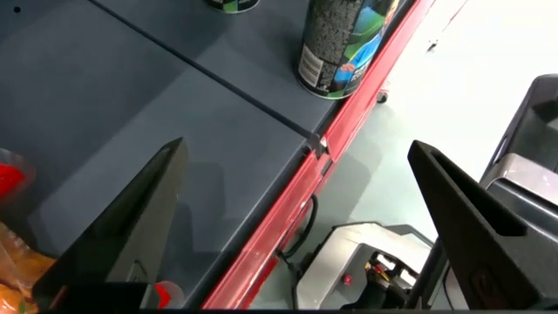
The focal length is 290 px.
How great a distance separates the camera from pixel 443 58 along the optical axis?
1660 millimetres

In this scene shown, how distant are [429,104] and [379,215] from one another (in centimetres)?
70.4

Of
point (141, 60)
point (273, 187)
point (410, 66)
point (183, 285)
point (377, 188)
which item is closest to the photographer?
point (183, 285)

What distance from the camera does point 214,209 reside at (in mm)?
224

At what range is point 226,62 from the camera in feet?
0.932

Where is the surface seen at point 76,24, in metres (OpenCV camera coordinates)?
(-0.208, -0.142, 0.290)

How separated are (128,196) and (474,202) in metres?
0.111

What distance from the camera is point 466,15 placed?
1.842m

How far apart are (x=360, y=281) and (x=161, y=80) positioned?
0.875m

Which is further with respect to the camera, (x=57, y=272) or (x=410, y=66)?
(x=410, y=66)

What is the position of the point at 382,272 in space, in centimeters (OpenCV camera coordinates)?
(34.2, 36.6, 96.3)

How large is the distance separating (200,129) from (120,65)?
4.22 inches

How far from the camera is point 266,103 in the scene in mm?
268

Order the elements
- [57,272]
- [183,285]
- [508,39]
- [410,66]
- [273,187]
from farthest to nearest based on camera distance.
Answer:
[508,39], [410,66], [273,187], [183,285], [57,272]

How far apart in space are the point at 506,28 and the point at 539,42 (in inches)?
8.88

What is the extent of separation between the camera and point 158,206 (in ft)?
0.305

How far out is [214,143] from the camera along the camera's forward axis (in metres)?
0.247

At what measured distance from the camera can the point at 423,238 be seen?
993 mm

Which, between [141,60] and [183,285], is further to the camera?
[141,60]

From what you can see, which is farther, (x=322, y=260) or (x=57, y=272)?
(x=322, y=260)

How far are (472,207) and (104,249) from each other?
107mm

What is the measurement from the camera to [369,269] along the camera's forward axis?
948mm

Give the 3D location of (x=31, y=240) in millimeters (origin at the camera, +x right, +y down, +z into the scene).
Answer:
(-179, 55, 205)
